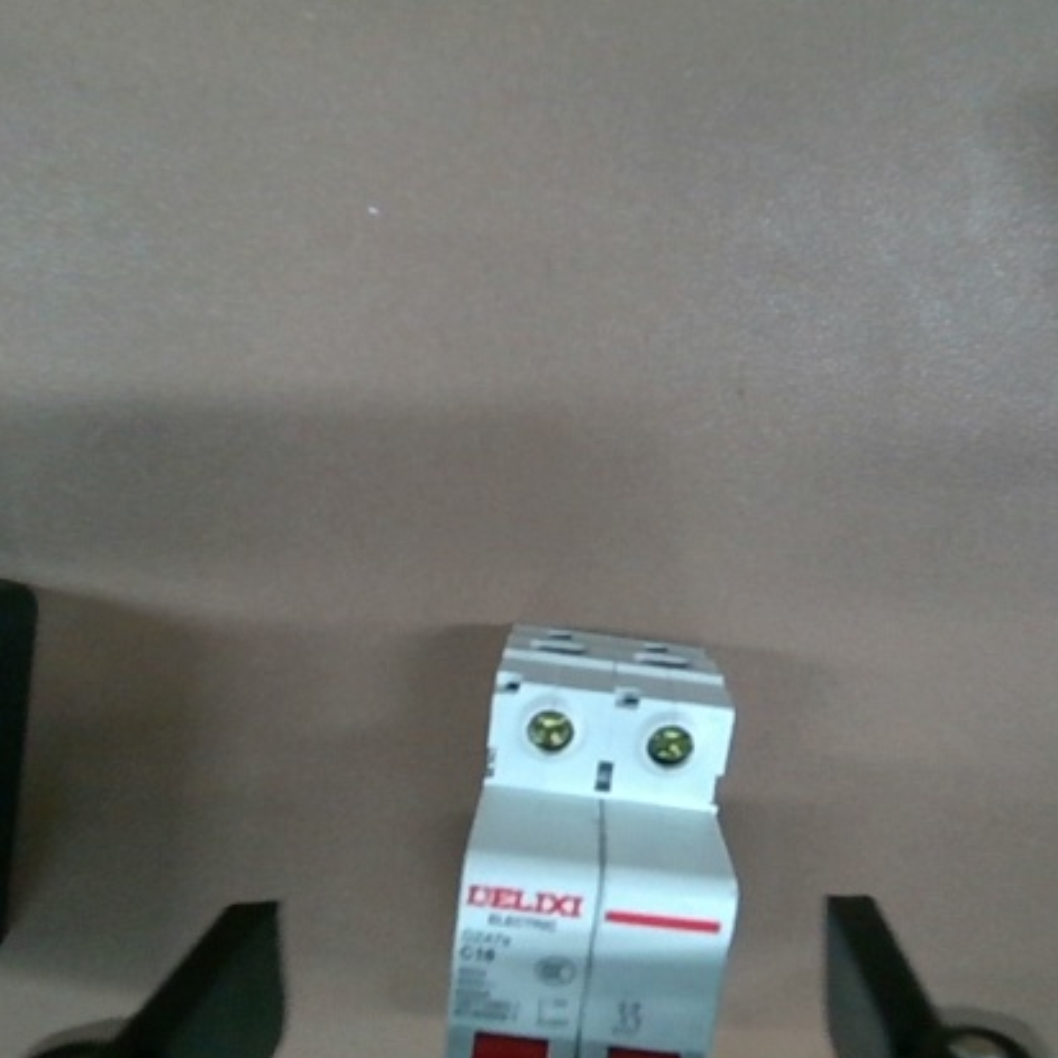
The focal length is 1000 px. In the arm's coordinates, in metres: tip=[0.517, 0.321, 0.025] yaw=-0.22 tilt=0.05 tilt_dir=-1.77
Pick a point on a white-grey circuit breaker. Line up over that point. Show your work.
White-grey circuit breaker: at (600, 869)
Where the gripper would land: (552, 923)
Error right in the picture ≈ 0.008 m
Error up in the picture ≈ 0.024 m
Picture right, in the arm's axes = (cos(yaw), sin(yaw)) = (cos(-0.22), sin(-0.22)) = (0.976, -0.218)
Picture up, in the arm's axes = (-sin(yaw), cos(yaw)) = (0.218, 0.976)
Move = error right · picture right + error up · picture up = 0.008 · (0.976, -0.218) + 0.024 · (0.218, 0.976) = (0.013, 0.022) m
Goal = tip + move = (0.517, 0.321) + (0.013, 0.022) = (0.530, 0.343) m
Length of the move = √(0.013² + 0.022²) = 0.026 m
Already lined up (within 0.02 m)? 0.026 ≥ 0.02, so no
